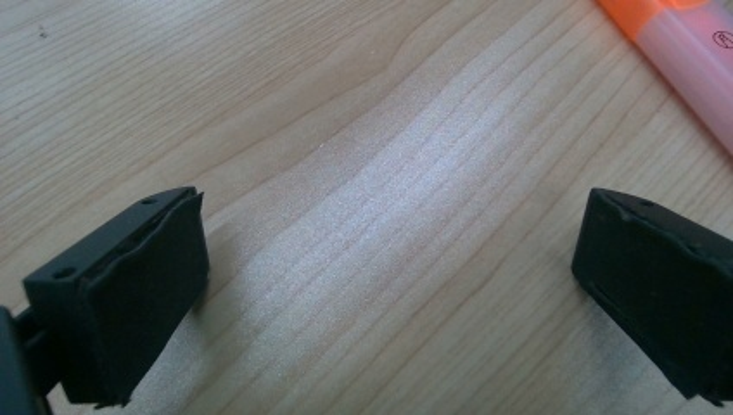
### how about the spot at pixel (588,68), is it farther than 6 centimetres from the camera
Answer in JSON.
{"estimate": true}

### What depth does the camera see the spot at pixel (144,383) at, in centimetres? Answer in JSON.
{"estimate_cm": 8.7}

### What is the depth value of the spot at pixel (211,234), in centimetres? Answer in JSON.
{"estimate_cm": 10.1}

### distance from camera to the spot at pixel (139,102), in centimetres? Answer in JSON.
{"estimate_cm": 11.6}

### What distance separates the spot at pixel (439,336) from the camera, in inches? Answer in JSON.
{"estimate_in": 3.6}

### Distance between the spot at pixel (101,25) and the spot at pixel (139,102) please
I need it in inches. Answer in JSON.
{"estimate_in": 1.5}

